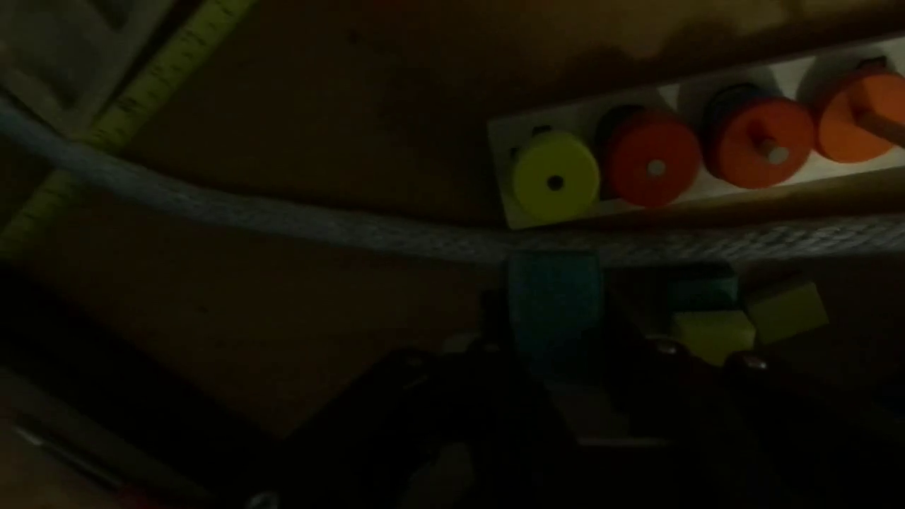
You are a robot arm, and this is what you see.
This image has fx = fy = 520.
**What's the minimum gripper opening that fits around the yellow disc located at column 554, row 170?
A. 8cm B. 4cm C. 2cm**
B

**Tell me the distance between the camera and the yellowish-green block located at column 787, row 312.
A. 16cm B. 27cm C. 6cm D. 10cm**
B

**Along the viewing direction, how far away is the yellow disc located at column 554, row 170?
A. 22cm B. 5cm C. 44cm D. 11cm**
A

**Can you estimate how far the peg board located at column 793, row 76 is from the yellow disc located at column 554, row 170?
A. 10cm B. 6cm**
A

